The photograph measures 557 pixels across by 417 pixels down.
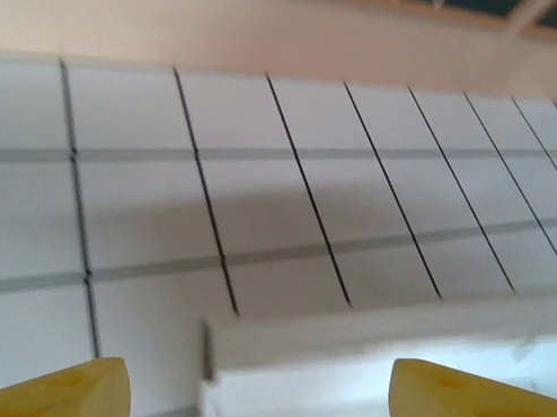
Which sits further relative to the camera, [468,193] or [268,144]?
[468,193]

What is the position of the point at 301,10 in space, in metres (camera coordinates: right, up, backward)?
(0.020, 0.179, -0.407)

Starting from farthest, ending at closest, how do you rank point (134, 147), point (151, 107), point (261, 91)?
point (261, 91) → point (151, 107) → point (134, 147)

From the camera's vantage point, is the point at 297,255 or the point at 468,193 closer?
the point at 297,255

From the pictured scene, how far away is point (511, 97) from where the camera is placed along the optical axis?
2.171 ft

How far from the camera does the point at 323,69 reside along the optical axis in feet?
1.59

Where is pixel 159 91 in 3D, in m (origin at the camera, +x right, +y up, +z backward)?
(-0.108, 0.105, -0.399)

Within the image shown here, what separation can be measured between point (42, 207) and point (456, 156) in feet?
1.46

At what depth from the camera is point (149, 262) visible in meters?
0.32

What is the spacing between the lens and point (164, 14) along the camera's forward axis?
1.203 feet

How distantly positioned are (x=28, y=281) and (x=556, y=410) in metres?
0.29

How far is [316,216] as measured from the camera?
1.321ft

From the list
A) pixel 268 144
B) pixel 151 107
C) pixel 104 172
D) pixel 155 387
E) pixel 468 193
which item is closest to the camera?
pixel 155 387

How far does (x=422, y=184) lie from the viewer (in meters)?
0.48

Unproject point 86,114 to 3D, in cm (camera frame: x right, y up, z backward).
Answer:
(-15.7, 7.7, -35.6)

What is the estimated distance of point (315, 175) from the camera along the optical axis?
1.401 feet

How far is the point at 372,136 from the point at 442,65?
14.2 cm

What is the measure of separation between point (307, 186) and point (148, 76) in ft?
0.58

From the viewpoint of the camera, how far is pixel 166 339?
29.5cm

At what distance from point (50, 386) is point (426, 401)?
65 mm

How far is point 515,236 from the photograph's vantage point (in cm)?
50.7

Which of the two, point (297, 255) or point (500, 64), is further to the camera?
point (500, 64)

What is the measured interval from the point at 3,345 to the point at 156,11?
0.899ft
